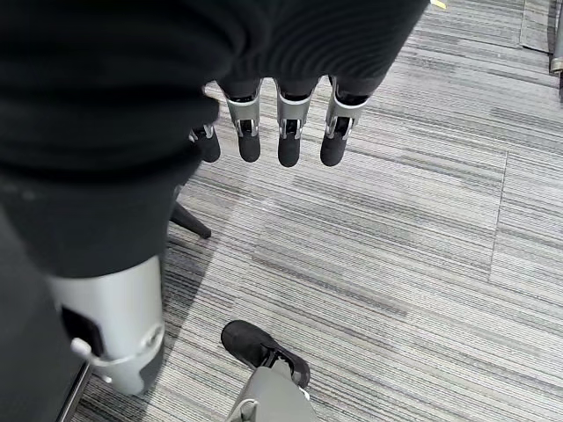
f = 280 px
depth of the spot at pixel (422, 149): 63 cm
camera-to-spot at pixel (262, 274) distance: 59 cm
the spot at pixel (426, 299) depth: 53 cm
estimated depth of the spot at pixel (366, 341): 53 cm
